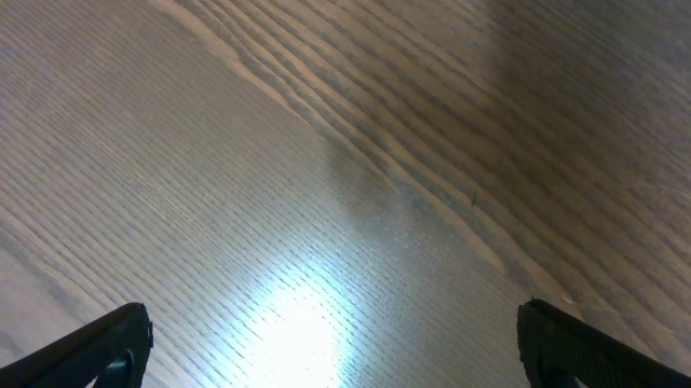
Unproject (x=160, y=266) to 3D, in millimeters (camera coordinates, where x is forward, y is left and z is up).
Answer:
(222, 120, -46)

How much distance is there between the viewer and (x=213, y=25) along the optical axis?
21.5 cm

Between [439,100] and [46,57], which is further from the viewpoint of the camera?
[46,57]

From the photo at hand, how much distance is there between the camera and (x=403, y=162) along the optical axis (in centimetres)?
20.4

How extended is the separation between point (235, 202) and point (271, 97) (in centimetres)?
6.7

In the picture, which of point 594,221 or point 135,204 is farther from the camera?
point 135,204

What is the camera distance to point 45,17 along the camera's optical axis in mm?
227

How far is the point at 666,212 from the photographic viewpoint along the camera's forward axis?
0.190 meters

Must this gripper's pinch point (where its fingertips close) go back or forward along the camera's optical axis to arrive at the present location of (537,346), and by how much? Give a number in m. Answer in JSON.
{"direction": "back", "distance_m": 0.019}

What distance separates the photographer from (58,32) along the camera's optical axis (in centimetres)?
22.6

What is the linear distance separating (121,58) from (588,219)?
11.75 inches

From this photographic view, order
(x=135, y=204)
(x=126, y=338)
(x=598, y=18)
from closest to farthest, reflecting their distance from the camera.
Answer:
(x=126, y=338) < (x=598, y=18) < (x=135, y=204)

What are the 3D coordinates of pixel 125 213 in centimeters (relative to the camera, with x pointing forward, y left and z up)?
(22.4, 14.3, -1.2)

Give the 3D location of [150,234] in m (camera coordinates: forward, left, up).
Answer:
(0.223, 0.126, -0.025)

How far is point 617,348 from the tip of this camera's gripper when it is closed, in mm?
60

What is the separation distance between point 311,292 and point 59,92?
8.27 inches

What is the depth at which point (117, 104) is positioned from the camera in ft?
0.732

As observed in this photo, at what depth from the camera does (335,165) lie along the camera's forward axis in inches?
8.21

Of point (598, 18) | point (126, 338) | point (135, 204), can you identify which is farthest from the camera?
point (135, 204)

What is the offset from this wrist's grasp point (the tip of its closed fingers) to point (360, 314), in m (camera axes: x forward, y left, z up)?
(0.114, -0.008, -0.038)

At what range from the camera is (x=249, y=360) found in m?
0.217

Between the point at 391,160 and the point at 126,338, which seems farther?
the point at 391,160

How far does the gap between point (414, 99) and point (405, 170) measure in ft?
0.136

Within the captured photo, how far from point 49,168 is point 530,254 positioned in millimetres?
307

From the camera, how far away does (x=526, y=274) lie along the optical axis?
0.198 m

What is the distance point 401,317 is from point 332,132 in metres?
0.117

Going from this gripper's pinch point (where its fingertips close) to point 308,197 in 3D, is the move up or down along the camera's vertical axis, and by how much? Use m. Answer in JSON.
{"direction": "up", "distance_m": 0.032}
